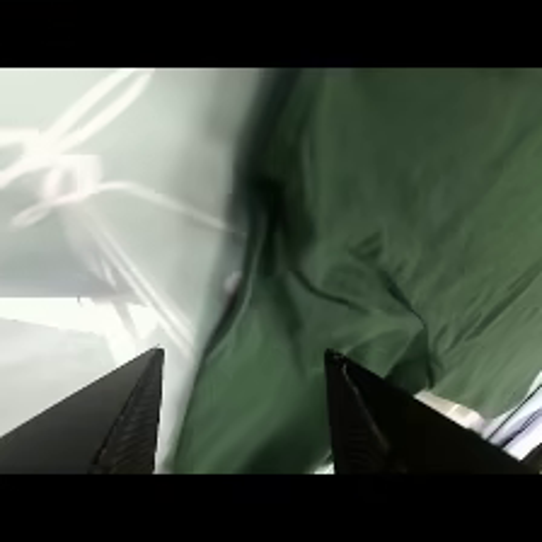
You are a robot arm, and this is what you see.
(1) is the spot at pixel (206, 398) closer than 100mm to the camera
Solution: No
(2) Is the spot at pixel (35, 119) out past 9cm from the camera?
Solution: Yes
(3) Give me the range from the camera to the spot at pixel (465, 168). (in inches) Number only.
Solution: 10.3
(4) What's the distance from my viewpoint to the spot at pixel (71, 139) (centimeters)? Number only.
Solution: 13.3
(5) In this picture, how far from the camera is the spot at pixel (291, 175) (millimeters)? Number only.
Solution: 188
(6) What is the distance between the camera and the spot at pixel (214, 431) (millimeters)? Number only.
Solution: 267
